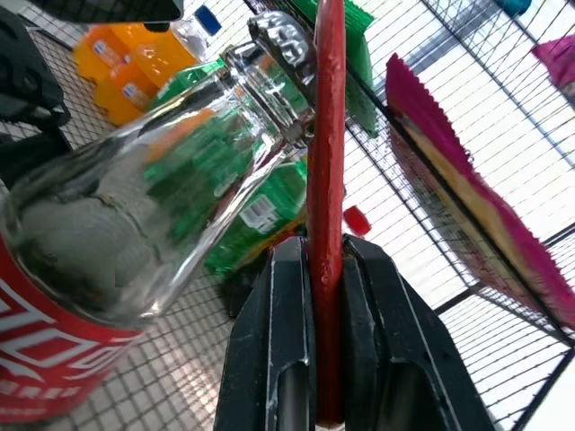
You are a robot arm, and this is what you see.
I'd like to know how much farther point 442,174 is than point 39,364 from where the camera is. Use mm. Leave out the unit. 68
Is point 412,316 set back farther from the camera than point 81,324? no
Give me the depth of point 22,393. Use mm. Leave out the unit. 117
